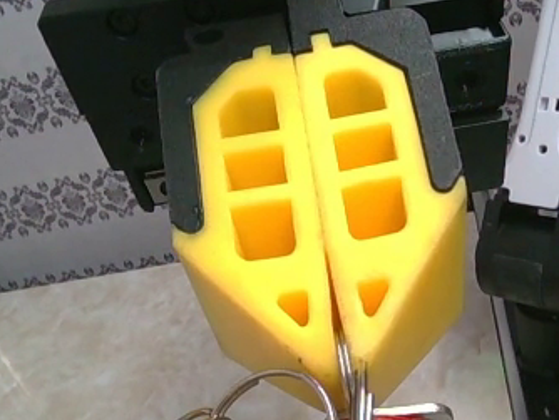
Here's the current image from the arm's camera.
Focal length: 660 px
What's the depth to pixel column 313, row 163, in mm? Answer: 116 mm from the camera.
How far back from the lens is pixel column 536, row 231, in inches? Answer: Its depth is about 16.1 in.
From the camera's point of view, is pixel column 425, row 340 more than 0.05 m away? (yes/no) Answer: Yes
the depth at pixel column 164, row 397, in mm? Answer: It's about 600 mm away.
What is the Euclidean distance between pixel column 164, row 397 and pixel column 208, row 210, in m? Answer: It comes to 0.523 m.
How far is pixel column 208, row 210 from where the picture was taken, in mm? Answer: Close to 114 mm.
